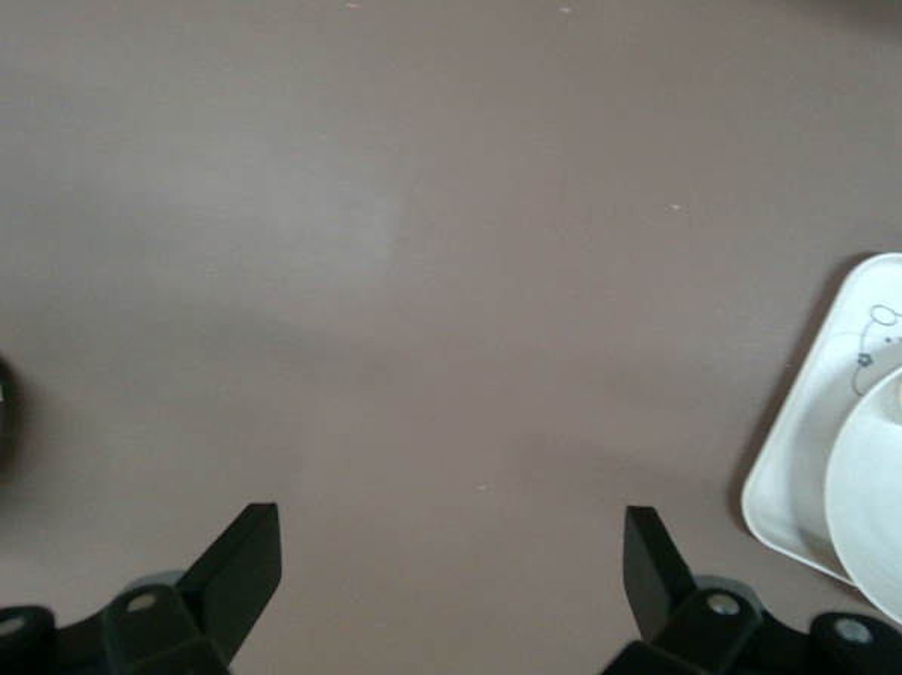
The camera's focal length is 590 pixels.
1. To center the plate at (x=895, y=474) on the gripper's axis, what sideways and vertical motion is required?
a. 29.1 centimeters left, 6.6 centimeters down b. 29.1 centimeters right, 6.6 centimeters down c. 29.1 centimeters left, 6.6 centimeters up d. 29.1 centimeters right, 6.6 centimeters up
b
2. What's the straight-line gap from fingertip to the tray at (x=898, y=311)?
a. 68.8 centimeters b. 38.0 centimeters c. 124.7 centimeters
b
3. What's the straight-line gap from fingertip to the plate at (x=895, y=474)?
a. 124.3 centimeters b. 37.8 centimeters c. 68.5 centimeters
b
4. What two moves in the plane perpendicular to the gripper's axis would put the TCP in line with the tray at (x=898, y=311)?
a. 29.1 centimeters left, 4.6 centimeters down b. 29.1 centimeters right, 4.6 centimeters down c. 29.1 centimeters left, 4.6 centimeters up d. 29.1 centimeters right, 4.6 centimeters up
d
